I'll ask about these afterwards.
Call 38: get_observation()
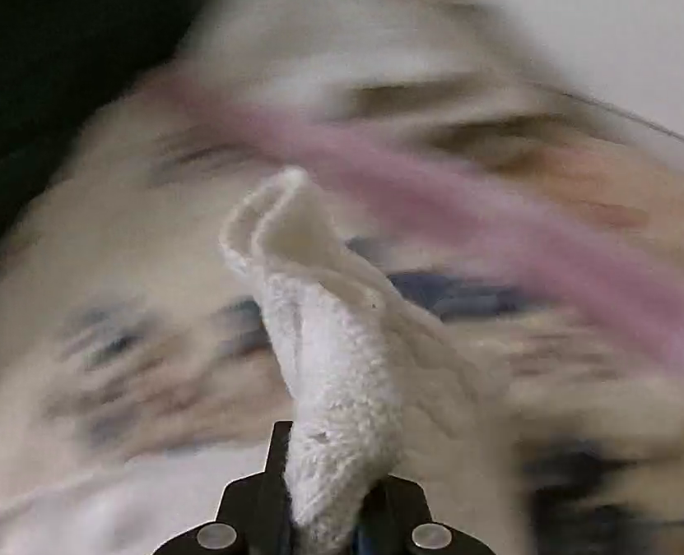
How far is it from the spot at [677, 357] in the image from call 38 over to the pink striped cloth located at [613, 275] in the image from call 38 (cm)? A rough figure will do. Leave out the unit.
5
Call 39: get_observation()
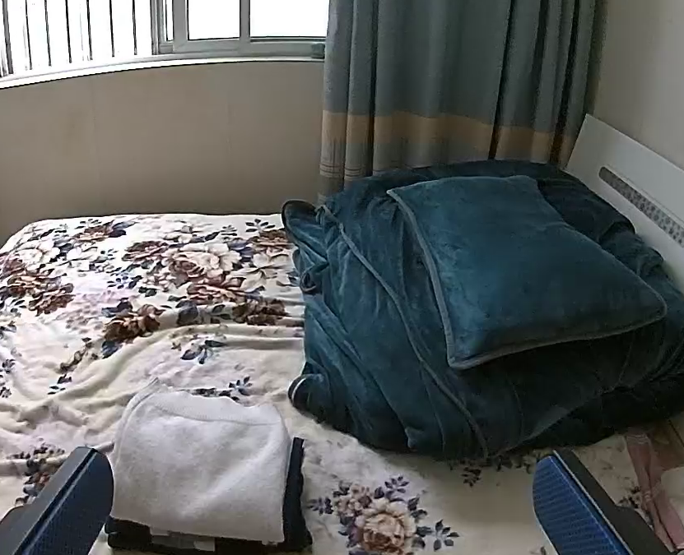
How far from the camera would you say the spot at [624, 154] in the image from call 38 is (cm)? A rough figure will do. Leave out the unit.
27
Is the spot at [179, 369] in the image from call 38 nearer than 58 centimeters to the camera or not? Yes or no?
Yes
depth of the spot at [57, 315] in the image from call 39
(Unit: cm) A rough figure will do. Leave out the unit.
120
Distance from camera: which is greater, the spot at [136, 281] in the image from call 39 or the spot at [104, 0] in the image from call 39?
spot at [104, 0] in the image from call 39
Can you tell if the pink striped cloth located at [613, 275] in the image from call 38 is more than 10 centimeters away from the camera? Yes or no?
Yes
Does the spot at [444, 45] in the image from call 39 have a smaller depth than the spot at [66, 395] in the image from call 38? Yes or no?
No
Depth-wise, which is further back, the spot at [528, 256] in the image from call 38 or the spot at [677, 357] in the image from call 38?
spot at [528, 256] in the image from call 38
